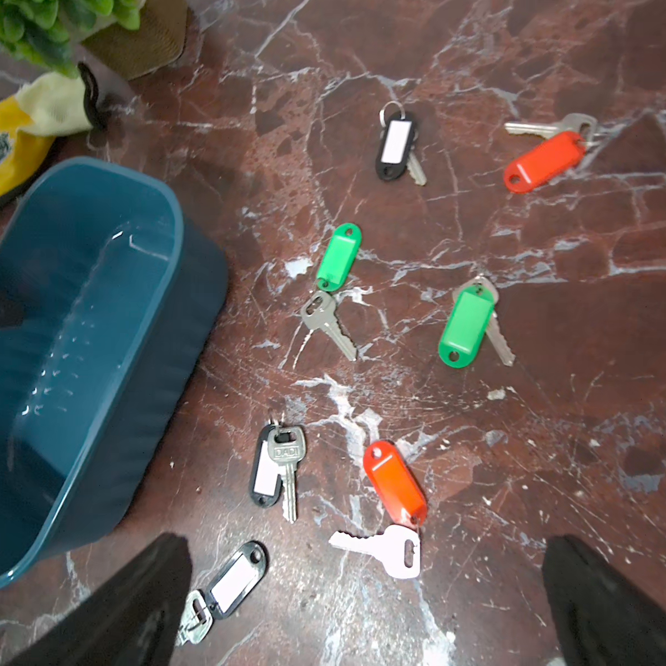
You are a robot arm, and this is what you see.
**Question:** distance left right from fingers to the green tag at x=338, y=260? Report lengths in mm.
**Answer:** left 21mm

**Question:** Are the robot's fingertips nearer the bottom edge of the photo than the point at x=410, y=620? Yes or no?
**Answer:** no

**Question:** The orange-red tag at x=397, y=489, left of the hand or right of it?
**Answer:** right

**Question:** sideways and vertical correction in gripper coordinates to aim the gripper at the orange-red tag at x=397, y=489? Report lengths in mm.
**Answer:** right 17mm, down 81mm

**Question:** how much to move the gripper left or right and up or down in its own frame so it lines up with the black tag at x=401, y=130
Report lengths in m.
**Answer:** right 0.023m, up 0.091m

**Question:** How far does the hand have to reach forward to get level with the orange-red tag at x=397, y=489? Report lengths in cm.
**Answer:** roughly 9.3cm

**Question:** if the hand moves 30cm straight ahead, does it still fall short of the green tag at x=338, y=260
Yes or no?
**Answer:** no

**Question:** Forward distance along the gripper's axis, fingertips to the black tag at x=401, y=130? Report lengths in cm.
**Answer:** roughly 23.5cm

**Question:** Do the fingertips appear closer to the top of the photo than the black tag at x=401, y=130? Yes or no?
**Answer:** no

